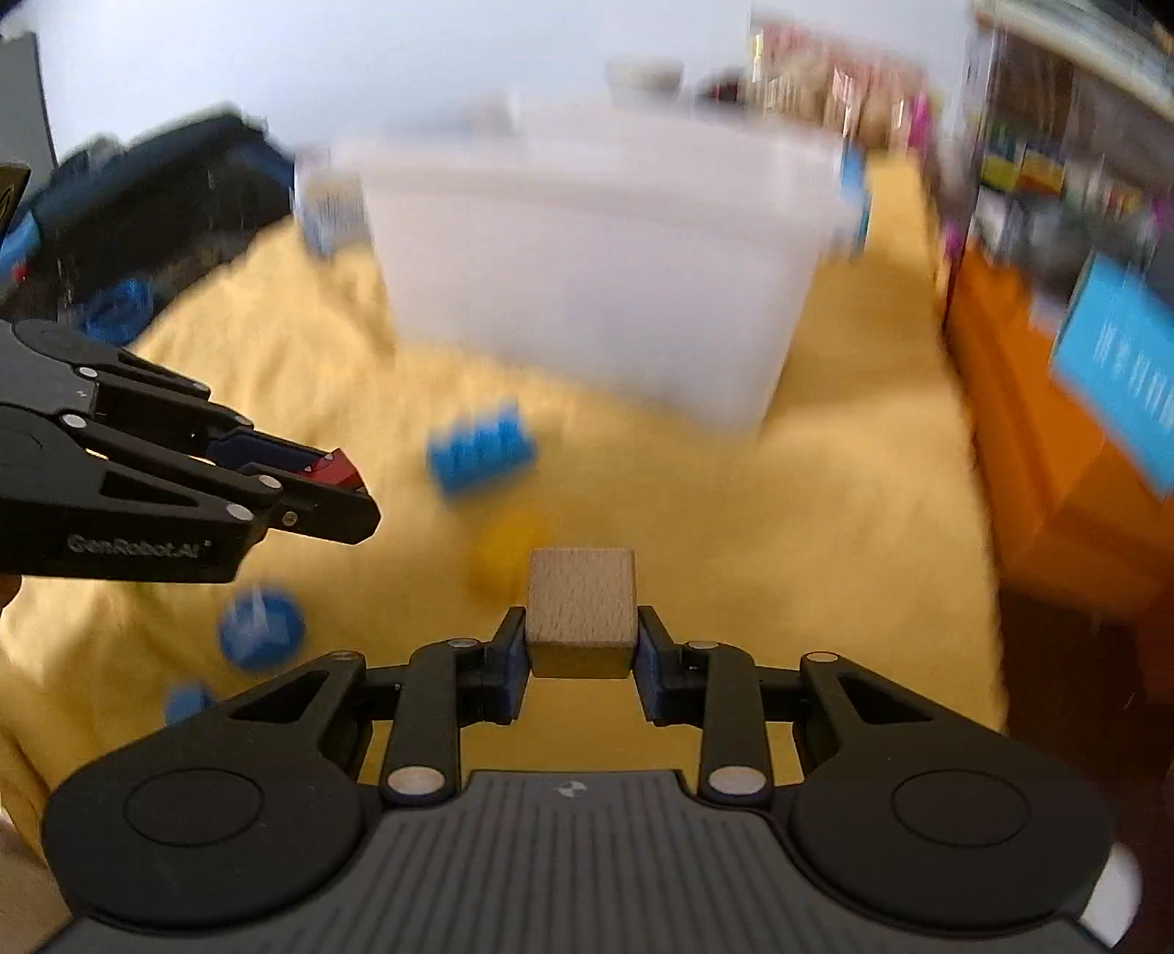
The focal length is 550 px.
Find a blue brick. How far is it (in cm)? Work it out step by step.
Position in the image: (467, 459)
Edges: (431, 474), (525, 433)
Size in the image = sqrt((525 - 431)^2 + (474 - 433)^2) = 103 px
Physical size ≈ 4.7 cm
Depth = focal length * physical size / size in the image = 550 * 4.7 / 103 = 25.1 cm
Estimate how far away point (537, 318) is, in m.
0.278
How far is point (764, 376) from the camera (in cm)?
24.9
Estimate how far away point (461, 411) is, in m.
0.283
